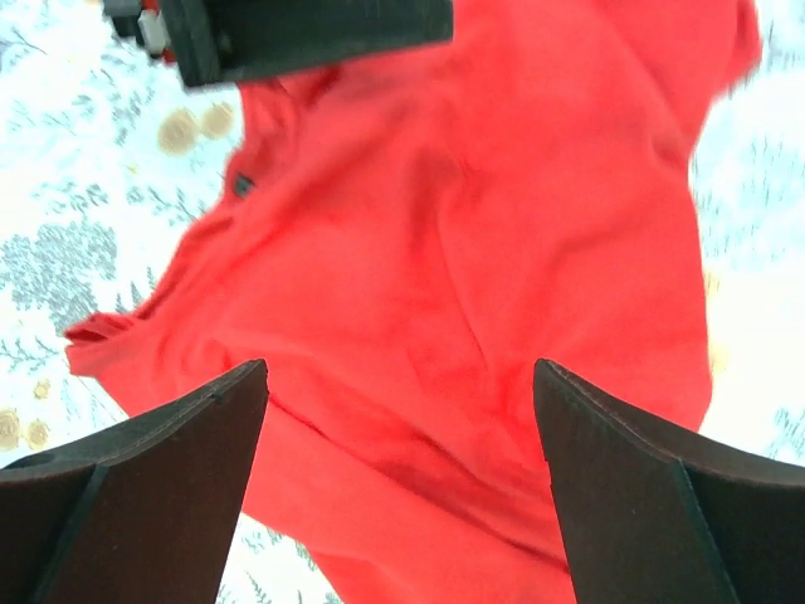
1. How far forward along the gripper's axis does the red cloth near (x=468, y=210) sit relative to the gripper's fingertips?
141 mm.
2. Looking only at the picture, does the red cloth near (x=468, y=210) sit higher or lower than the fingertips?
Higher.
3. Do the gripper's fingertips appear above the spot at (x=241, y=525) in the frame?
Yes.
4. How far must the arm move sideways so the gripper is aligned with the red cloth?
Right by 38 mm.
